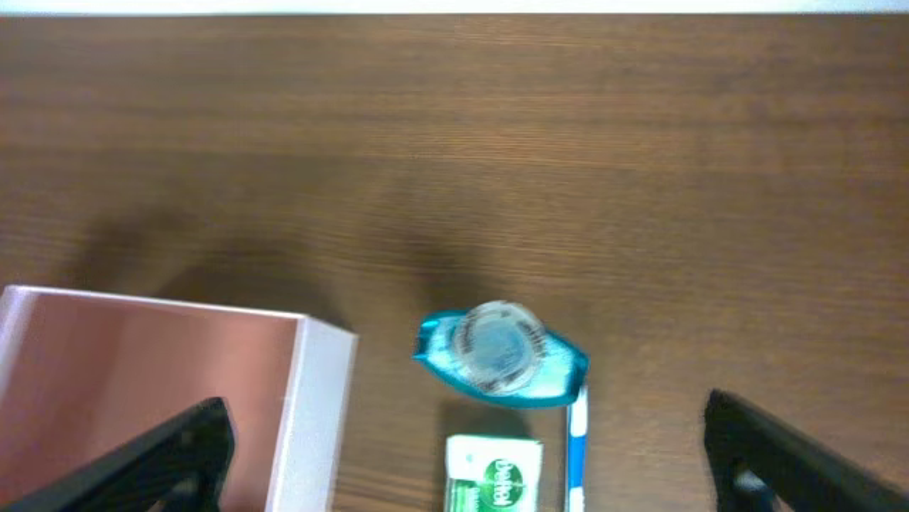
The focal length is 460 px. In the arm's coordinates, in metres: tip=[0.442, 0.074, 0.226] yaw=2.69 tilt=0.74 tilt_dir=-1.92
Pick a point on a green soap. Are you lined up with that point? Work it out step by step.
Green soap: pixel (493, 464)
Going straight down, the gripper lands at: (483, 406)
Gap right in the image ≈ 0.006 m
Gap up in the image ≈ -0.034 m
Image right, in the arm's axes = (cos(yaw), sin(yaw)) = (cos(2.69), sin(2.69)) = (-0.900, 0.436)
Image up, in the arm's axes = (-sin(yaw), cos(yaw)) = (-0.436, -0.900)
Move = gap right * image right + gap up * image up = 0.006 * (-0.900, 0.436) + (-0.034) * (-0.436, -0.900) = (0.009, 0.033) m
Target = tip + move = (0.442, 0.074) + (0.009, 0.033) = (0.451, 0.107) m
Length of the move = sqrt(0.009^2 + 0.033^2) = 0.034 m
Lined up (within 0.02 m)? 0.034 >= 0.02, so no
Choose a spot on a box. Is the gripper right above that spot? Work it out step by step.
Box: pixel (115, 357)
Going straight down, the gripper lands at: (483, 406)
Gap right in the image ≈ -0.289 m
Gap up in the image ≈ 0.033 m
Image right, in the arm's axes = (cos(yaw), sin(yaw)) = (cos(2.69), sin(2.69)) = (-0.900, 0.436)
Image up, in the arm's axes = (-sin(yaw), cos(yaw)) = (-0.436, -0.900)
Move = gap right * image right + gap up * image up = -0.289 * (-0.900, 0.436) + 0.033 * (-0.436, -0.900) = (0.246, -0.156) m
Target = tip + move = (0.442, 0.074) + (0.246, -0.156) = (0.688, -0.082) m
Length of the move = sqrt(0.246^2 + (-0.156)^2) = 0.291 m
Lined up (within 0.02 m)? 0.291 >= 0.02, so no
